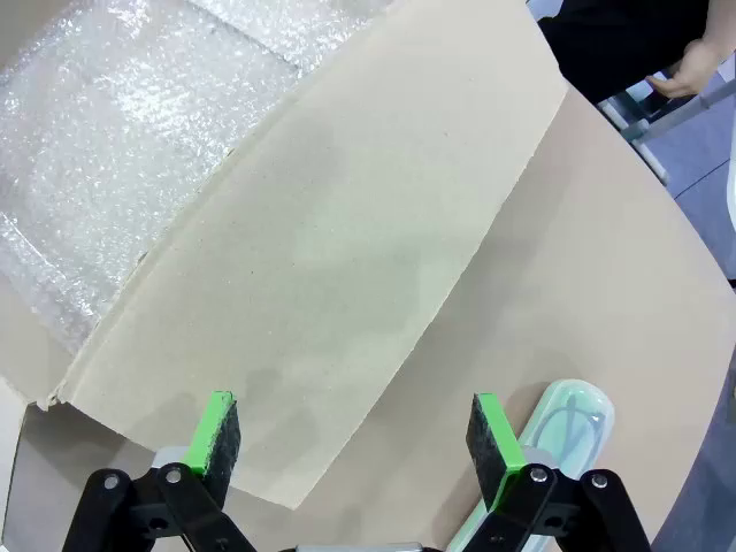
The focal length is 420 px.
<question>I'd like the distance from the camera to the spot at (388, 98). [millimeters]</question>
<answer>171 mm</answer>
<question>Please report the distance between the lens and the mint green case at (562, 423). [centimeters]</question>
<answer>25.4 cm</answer>
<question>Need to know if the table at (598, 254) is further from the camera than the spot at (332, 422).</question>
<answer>yes</answer>
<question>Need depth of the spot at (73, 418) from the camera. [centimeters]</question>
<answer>20.3 cm</answer>
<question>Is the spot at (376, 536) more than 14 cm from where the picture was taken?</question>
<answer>yes</answer>
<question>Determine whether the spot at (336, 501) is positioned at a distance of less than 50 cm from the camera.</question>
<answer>yes</answer>
